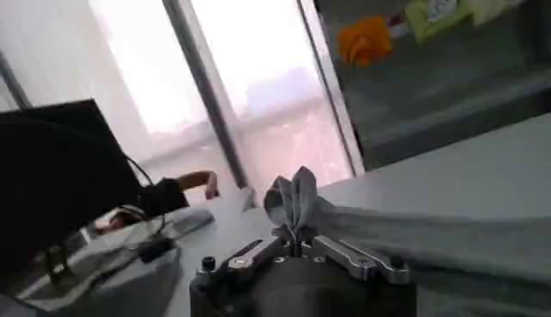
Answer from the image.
Q: The spot at pixel (502, 229) to the point near (448, 237), how far?
A: 0.056 m
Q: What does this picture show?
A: A robot gripper is pinching a piece of grey fabric over a pale table, with bright windows in the background.
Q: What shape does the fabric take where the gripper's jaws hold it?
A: It is bunched up into upright, pointed folds with a rounded loop on the left.
Q: What's the distance from my viewpoint to the point near (448, 237)?
A: 0.325 m
Q: From the camera, how far is the spot at pixel (454, 24)?
A: 0.973 m
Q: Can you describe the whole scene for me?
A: The view is tilted, looking past a dark gripper with metallic jaws that hold grey cloth above a light-coloured tabletop. On the left are a large dark object that looks like a monitor and some cables, in front of tall, bright windows. At the upper right, a few colourful items, including an orange one, are in front of a dark grey background.
